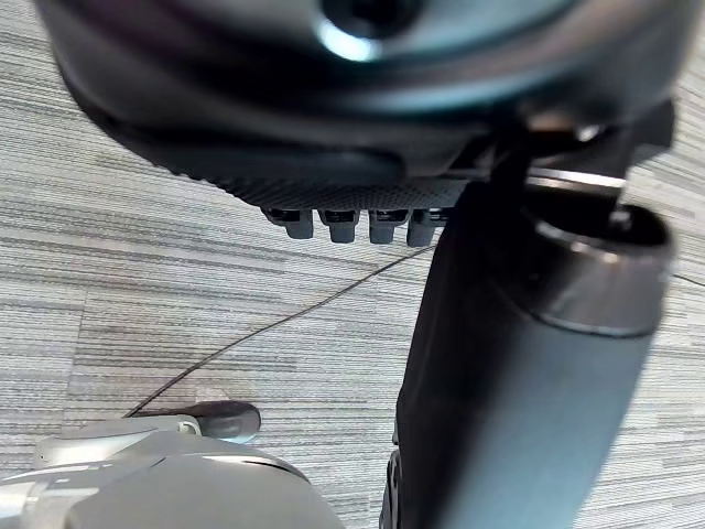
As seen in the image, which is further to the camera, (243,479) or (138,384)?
(138,384)

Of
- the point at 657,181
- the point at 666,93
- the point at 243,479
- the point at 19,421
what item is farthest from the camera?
the point at 657,181

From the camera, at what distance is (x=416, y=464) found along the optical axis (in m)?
0.063

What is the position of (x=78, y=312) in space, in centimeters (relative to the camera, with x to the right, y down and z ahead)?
(-43.7, 4.4, 49.4)

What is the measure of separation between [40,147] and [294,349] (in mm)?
517

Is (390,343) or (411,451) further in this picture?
(390,343)

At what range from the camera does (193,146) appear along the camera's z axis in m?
0.055

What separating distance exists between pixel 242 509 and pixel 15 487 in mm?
177

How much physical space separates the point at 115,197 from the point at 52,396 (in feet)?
1.025

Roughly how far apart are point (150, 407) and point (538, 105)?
2.044 ft

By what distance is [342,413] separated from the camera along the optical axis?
0.595 meters

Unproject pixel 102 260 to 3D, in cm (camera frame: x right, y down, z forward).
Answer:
(-41.3, -3.6, 51.2)

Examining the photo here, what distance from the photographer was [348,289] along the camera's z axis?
0.630 meters

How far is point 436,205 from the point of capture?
2.87 inches

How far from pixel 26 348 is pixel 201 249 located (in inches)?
10.91

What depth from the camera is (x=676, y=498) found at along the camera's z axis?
0.843 meters

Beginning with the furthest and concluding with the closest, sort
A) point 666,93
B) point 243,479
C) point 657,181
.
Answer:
point 657,181
point 243,479
point 666,93

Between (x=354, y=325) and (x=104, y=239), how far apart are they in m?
0.432

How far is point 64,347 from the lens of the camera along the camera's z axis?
483mm

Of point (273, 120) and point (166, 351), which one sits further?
point (166, 351)

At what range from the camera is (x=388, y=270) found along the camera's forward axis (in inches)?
26.07

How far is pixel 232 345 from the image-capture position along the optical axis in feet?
1.812

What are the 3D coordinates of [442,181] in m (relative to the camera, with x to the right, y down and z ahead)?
(0.014, -0.019, 0.060)
